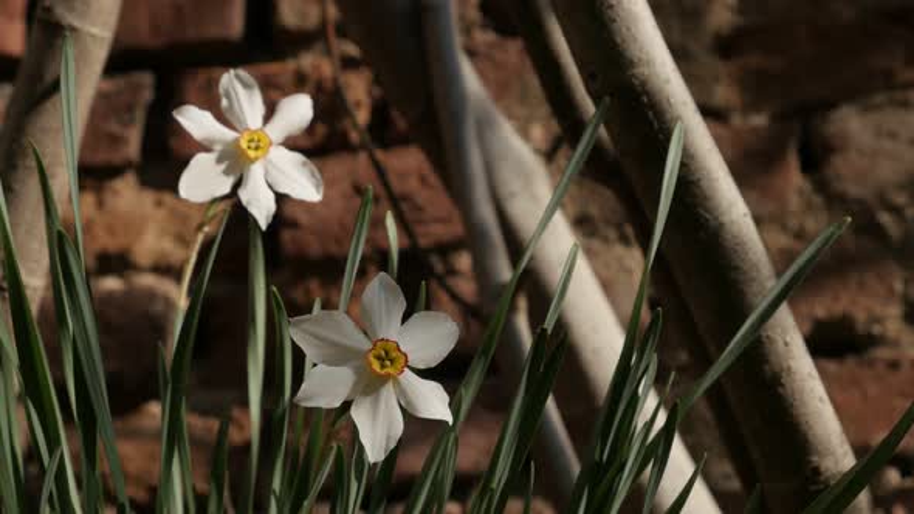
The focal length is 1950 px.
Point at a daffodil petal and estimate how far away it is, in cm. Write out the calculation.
Location: (378, 421)
Endpoints: (377, 462), (378, 387)
Size in the image = sqrt((378 - 377)^2 + (462 - 387)^2) = 75 px
True size: about 2.7 cm
Distance = focal length * true size / size in the image = 1950 * 2.7 / 75 = 70.2 cm
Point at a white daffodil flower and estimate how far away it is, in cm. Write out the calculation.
Location: (377, 364)
Endpoints: (340, 311), (448, 423)
Size in the image = sqrt((448 - 340)^2 + (423 - 311)^2) = 156 px
True size: about 5.6 cm
Distance = focal length * true size / size in the image = 1950 * 5.6 / 156 = 70.0 cm
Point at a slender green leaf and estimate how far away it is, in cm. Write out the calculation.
Location: (92, 361)
Endpoints: (61, 231), (123, 510)
Size in the image = sqrt((123 - 61)^2 + (510 - 231)^2) = 286 px
True size: about 10.7 cm
Distance = focal length * true size / size in the image = 1950 * 10.7 / 286 = 73.0 cm
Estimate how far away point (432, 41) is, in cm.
95.7
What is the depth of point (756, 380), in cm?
79.6
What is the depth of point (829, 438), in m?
0.808
